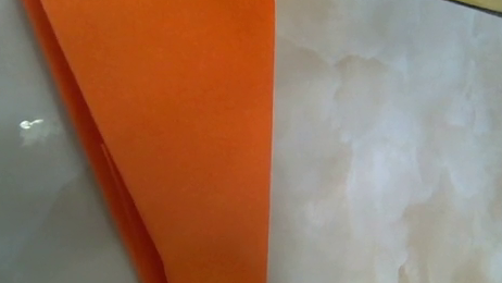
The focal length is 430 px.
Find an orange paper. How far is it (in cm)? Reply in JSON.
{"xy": [151, 14], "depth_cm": 7.2}
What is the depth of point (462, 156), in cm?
15.1
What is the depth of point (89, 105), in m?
0.068
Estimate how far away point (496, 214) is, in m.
0.173
